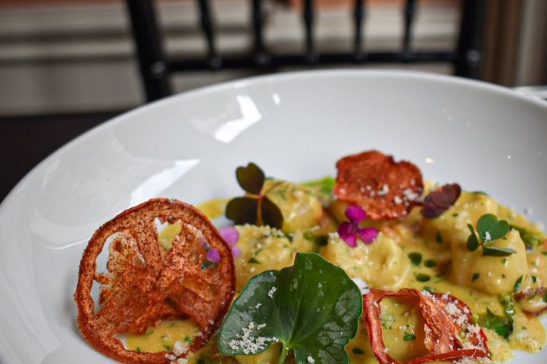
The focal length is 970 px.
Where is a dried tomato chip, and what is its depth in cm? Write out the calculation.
Location: (153, 280)
Endpoints: (86, 339), (214, 227)
Apparent size = √((214 − 86)² + (339 − 227)²) = 170 px
Actual size ≈ 5.1 cm
Distance = focal length × actual size / apparent size = 970 × 5.1 / 170 = 29.1 cm
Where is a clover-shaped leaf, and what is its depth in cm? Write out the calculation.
Location: (253, 200)
Endpoints: (242, 167), (261, 225)
Apparent size = √((261 − 242)² + (225 − 167)²) = 61 px
Actual size ≈ 2.1 cm
Distance = focal length × actual size / apparent size = 970 × 2.1 / 61 = 33.4 cm
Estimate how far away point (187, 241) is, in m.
0.294
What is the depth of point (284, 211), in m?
0.337
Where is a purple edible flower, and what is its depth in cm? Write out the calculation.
Location: (354, 228)
Endpoints: (348, 206), (365, 244)
Apparent size = √((365 − 348)² + (244 − 206)²) = 42 px
Actual size ≈ 1.4 cm
Distance = focal length × actual size / apparent size = 970 × 1.4 / 42 = 32.3 cm
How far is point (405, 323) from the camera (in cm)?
29.0
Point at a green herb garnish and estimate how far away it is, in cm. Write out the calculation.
Location: (297, 315)
Endpoints: (221, 326), (361, 306)
Apparent size = √((361 − 221)² + (326 − 306)²) = 141 px
Actual size ≈ 3.9 cm
Distance = focal length × actual size / apparent size = 970 × 3.9 / 141 = 26.8 cm
